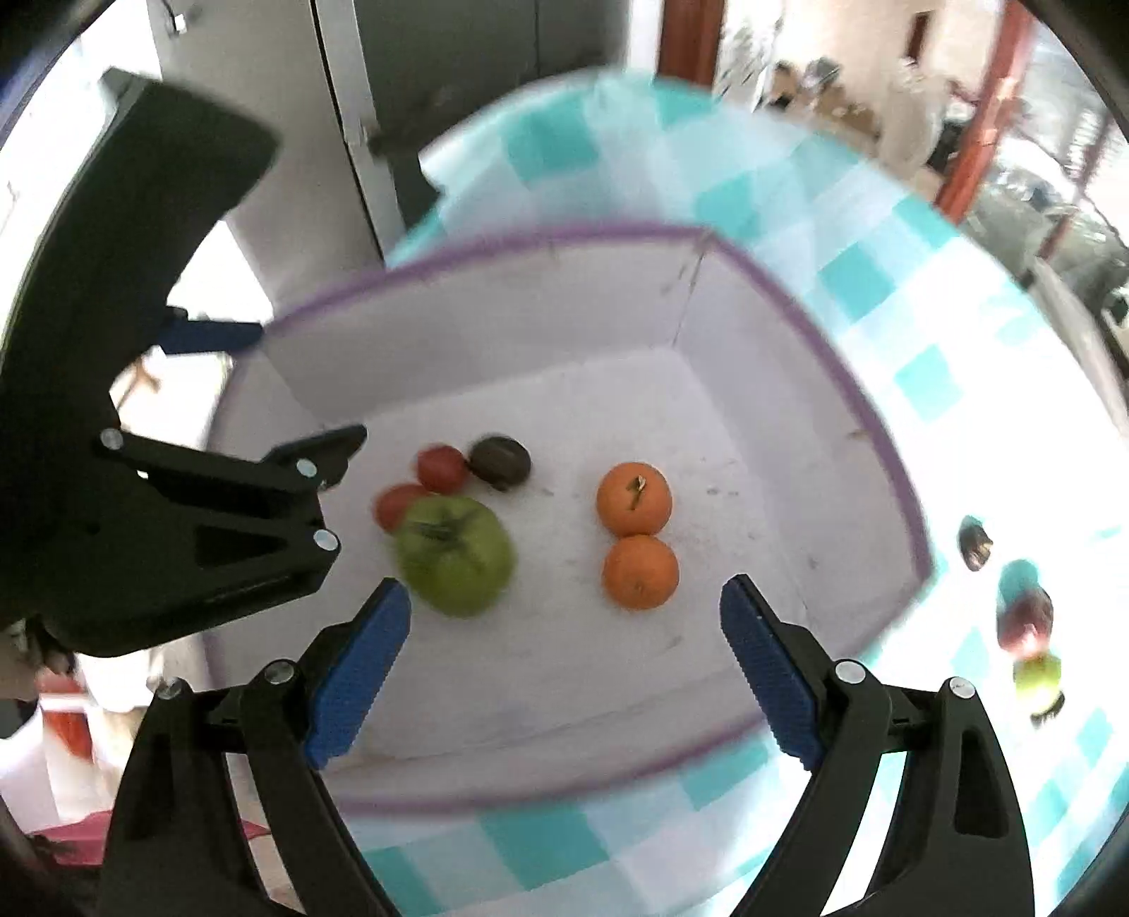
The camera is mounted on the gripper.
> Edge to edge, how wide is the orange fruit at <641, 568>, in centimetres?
Around 5 cm across.
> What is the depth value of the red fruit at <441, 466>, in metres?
About 0.28 m.
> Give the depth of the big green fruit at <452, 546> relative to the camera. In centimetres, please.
The big green fruit at <452, 546> sits about 23 cm away.
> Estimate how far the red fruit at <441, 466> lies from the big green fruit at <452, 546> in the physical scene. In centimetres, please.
Close to 7 cm.
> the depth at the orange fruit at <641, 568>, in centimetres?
25 cm, roughly.
